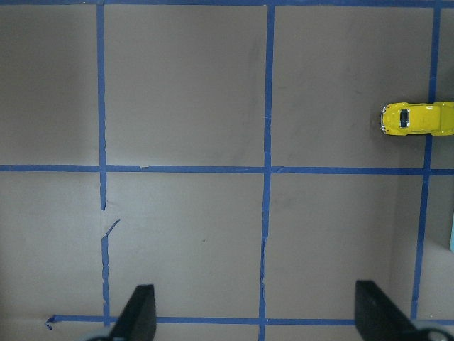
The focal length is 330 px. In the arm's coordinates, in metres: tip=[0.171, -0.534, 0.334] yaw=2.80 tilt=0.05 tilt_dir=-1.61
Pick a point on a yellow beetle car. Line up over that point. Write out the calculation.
Yellow beetle car: pixel (402, 118)
Going straight down, the gripper lands at: (240, 197)
Error right in the picture ≈ 0.227 m
Error up in the picture ≈ 0.110 m
Picture right, in the arm's axes = (cos(yaw), sin(yaw)) = (cos(2.80), sin(2.80)) = (-0.942, 0.335)
Picture up, in the arm's axes = (-sin(yaw), cos(yaw)) = (-0.335, -0.942)
Move = error right × picture right + error up × picture up = 0.227 × (-0.942, 0.335) + 0.110 × (-0.335, -0.942) = (-0.251, -0.028) m
New position = tip + move = (0.171, -0.534) + (-0.251, -0.028) = (-0.080, -0.562) m
Distance to move = √((-0.251)² + (-0.028)²) = 0.253 m
Already lined up (within 0.02 m)? 0.253 ≥ 0.02, so no
